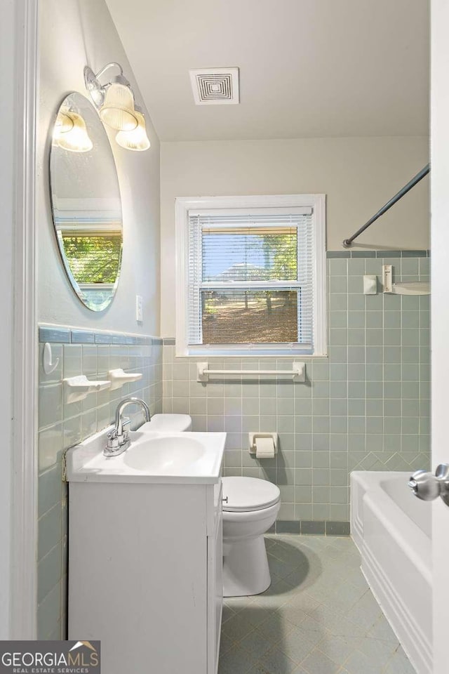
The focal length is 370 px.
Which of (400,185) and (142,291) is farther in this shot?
(400,185)

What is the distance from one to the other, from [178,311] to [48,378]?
4.84 ft

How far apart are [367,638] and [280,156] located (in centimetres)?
257

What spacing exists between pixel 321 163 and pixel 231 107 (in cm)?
69

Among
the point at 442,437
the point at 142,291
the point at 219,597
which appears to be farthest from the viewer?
the point at 142,291

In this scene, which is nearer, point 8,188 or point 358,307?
point 8,188

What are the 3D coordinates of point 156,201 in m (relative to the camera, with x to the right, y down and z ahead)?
(-0.43, -0.86, 2.34)

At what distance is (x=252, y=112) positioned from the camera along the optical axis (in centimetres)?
213

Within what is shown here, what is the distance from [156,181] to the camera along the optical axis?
7.70 ft

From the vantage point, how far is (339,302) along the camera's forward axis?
2367mm

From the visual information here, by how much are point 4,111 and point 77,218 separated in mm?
368

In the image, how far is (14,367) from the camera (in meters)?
0.87

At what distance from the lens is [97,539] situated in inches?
43.9

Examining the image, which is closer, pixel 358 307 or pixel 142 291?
pixel 142 291

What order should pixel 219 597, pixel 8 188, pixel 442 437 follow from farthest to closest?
1. pixel 219 597
2. pixel 8 188
3. pixel 442 437

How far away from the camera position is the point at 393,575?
158 centimetres

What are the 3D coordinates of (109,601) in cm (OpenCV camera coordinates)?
(-35, 79, 110)

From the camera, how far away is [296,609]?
5.43 ft

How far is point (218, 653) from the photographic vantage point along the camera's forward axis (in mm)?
1358

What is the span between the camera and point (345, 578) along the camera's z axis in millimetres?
1878

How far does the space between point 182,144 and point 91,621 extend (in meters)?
2.50

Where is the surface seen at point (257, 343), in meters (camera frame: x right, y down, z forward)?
(0.22, 0.04, 2.44)

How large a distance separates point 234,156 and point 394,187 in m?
1.05
